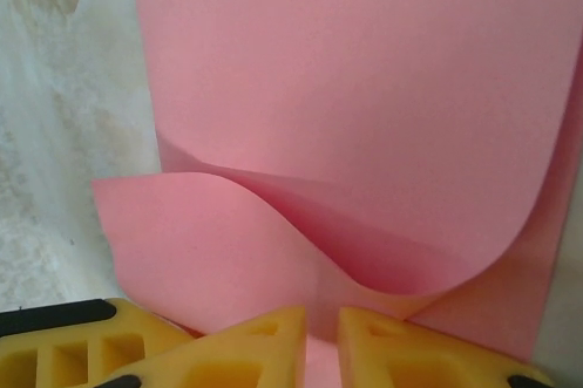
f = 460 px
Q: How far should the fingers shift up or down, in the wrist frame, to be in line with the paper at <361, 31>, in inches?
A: 2.3 inches up.
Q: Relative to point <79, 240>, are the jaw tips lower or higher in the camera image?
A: Lower.
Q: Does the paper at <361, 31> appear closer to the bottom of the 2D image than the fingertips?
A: No.
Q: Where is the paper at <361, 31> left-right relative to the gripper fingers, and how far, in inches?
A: 0.2 inches to the right.
